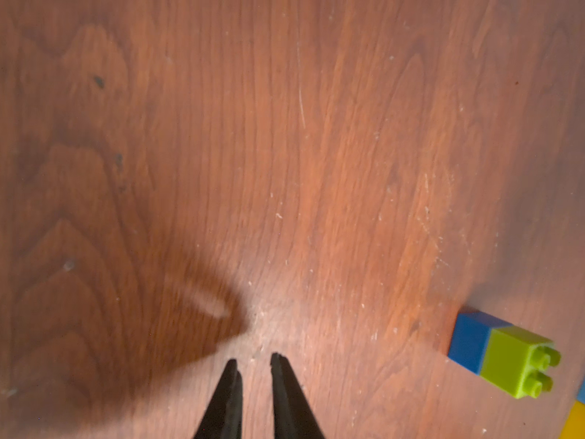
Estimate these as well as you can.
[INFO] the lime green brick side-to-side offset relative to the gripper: right: 15 cm
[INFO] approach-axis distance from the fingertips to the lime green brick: 3 cm
